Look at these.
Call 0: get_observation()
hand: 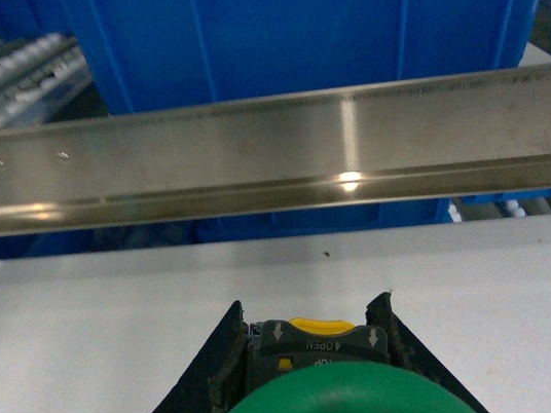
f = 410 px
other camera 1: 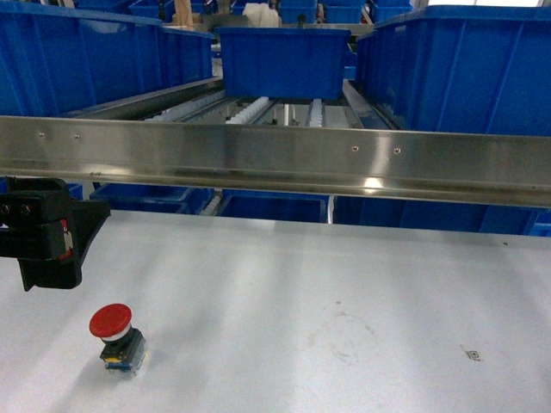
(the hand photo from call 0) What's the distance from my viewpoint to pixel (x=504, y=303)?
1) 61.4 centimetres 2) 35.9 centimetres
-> 2) 35.9 centimetres
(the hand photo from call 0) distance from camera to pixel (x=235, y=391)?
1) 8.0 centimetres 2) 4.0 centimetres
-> 1) 8.0 centimetres
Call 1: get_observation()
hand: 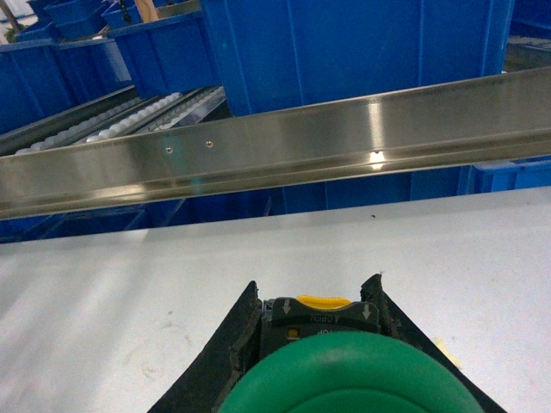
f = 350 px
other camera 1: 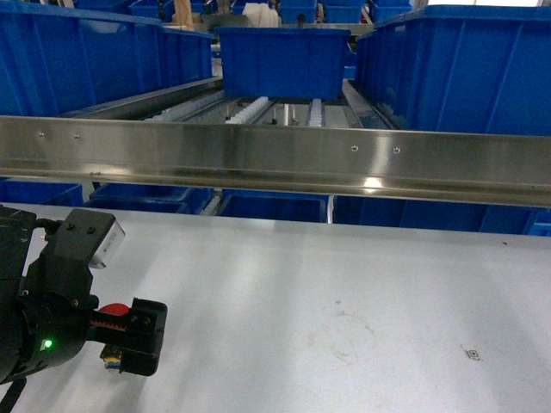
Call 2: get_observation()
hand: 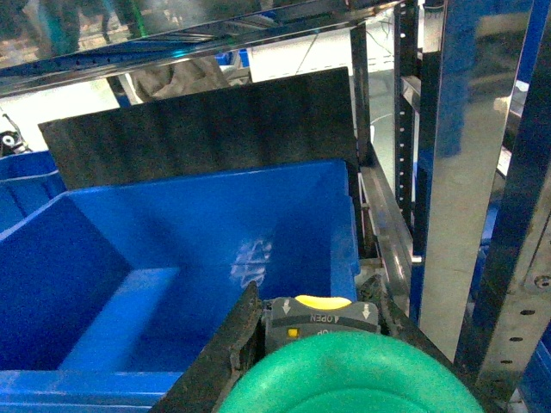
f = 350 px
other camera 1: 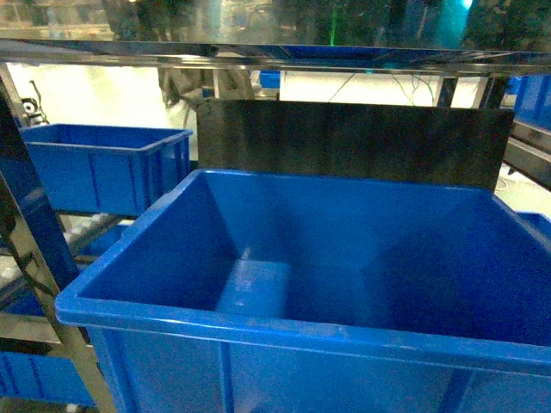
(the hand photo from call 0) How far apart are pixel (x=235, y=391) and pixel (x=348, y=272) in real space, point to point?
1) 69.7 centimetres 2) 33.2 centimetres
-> 2) 33.2 centimetres
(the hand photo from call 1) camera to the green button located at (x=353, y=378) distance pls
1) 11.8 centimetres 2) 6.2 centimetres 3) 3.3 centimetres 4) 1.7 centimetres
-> 2) 6.2 centimetres
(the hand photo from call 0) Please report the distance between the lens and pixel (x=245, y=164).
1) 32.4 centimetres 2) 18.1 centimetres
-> 1) 32.4 centimetres
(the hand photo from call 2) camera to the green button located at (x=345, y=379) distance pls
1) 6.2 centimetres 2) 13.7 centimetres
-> 1) 6.2 centimetres
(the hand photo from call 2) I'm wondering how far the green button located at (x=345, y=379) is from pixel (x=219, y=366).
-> 2.4 centimetres
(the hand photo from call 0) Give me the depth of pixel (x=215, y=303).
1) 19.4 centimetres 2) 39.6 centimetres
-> 2) 39.6 centimetres
